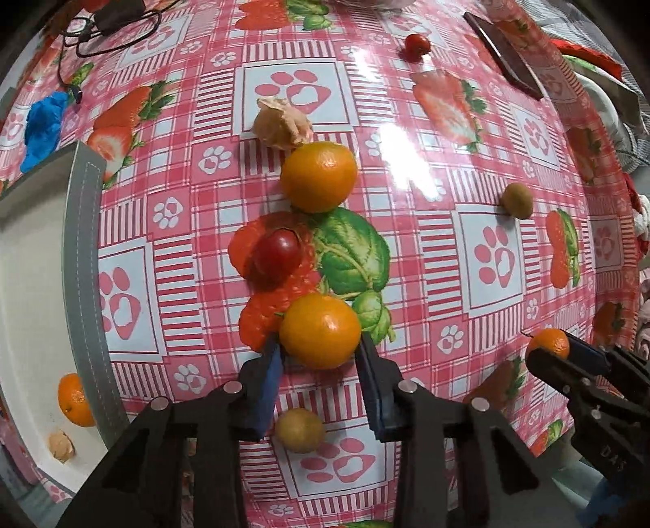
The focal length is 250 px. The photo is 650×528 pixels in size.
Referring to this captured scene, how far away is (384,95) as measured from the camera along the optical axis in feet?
0.44

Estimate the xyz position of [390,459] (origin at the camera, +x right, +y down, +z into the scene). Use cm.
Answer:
(4.9, 12.5, 13.3)

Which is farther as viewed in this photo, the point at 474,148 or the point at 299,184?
the point at 474,148

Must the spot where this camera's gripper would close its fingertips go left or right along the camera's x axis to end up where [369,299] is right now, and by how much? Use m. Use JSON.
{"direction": "right", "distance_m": 0.027}

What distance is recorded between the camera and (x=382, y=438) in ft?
0.22

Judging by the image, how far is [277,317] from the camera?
4.93 inches

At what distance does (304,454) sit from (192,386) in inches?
3.15

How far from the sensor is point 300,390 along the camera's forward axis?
127 millimetres

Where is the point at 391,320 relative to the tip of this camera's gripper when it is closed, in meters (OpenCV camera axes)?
(0.040, -0.011, 0.002)

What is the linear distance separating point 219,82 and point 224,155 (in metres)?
0.06

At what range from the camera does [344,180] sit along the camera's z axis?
0.10 meters

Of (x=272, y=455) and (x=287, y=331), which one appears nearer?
(x=287, y=331)

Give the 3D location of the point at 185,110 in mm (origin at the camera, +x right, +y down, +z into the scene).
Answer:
(-87, -108, 118)

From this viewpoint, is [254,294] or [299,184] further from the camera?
[254,294]

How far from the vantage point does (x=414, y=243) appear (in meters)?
0.13

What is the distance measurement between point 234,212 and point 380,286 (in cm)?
8.7

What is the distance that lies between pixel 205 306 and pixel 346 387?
89mm

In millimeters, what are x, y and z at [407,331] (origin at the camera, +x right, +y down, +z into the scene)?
(50, 31, 133)

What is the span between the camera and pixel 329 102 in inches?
5.06

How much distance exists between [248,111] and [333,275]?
0.11m

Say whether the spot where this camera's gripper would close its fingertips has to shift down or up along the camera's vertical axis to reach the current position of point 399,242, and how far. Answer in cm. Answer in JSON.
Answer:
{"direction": "up", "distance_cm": 5.4}

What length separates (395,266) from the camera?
0.13 meters

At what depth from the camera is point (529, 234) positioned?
0.15 m

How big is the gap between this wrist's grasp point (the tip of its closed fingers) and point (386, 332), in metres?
0.04

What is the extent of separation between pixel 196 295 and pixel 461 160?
0.19 m
